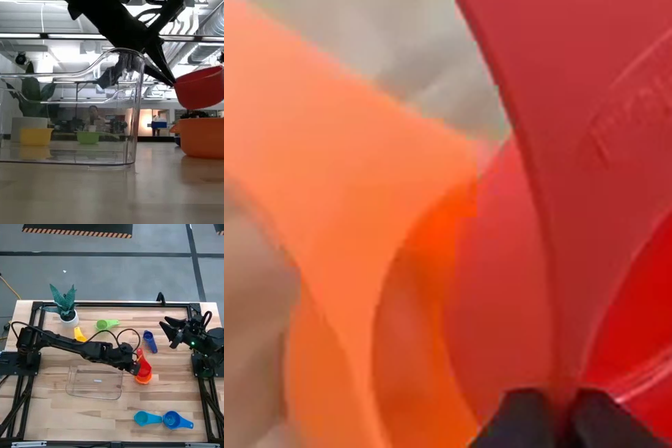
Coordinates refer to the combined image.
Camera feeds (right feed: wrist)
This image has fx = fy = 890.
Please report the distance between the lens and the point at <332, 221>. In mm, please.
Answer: About 163 millimetres from the camera.
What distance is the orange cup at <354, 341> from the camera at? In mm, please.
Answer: About 156 millimetres.
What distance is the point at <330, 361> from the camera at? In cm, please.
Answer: Close to 16.1 centimetres.
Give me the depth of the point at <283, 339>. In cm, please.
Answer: Estimated at 21.2 centimetres.
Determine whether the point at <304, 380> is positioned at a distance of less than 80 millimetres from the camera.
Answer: nope
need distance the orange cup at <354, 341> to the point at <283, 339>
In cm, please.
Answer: Somewhere around 6.0 centimetres.
